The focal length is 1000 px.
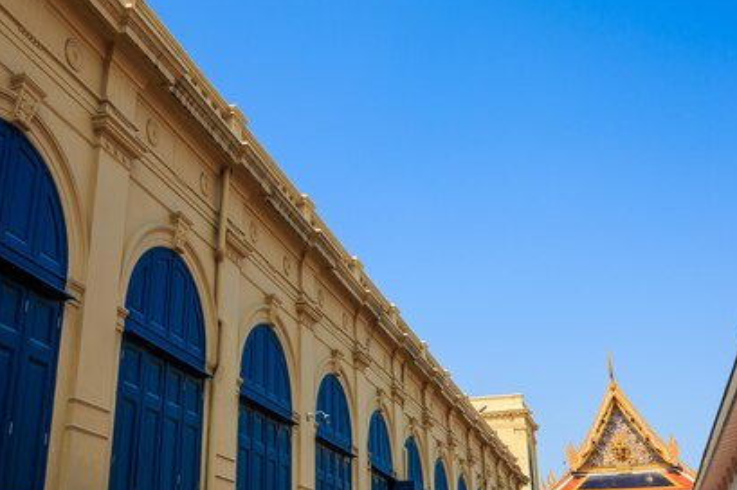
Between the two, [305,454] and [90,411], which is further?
[305,454]

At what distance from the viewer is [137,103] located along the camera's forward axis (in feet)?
51.2

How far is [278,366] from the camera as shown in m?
20.6

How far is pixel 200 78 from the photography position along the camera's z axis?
58.9ft

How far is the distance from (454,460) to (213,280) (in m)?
21.4

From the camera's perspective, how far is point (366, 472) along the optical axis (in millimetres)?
25849

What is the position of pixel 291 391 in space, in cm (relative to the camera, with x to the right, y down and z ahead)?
(-162, 305, 2105)

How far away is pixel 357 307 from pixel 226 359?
917cm

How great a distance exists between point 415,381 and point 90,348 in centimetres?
2046

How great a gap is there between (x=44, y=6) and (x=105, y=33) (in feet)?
4.43

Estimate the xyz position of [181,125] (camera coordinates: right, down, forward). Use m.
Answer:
(-3.17, -2.02, 16.80)

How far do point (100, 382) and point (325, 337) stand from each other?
35.1 ft

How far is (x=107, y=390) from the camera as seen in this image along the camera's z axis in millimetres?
13661

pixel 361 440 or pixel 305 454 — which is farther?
pixel 361 440

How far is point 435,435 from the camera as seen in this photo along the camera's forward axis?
34460mm

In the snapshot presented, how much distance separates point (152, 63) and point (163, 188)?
6.79 feet

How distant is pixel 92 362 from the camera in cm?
1335

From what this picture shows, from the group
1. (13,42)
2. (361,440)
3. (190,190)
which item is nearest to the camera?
(13,42)

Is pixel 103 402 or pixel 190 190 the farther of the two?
pixel 190 190

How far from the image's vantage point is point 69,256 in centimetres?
1342

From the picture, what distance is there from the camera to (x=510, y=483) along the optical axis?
50422mm

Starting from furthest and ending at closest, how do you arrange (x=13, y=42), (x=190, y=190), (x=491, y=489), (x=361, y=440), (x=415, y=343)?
(x=491, y=489)
(x=415, y=343)
(x=361, y=440)
(x=190, y=190)
(x=13, y=42)

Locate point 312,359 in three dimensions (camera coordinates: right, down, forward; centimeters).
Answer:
(-125, 254, 2246)
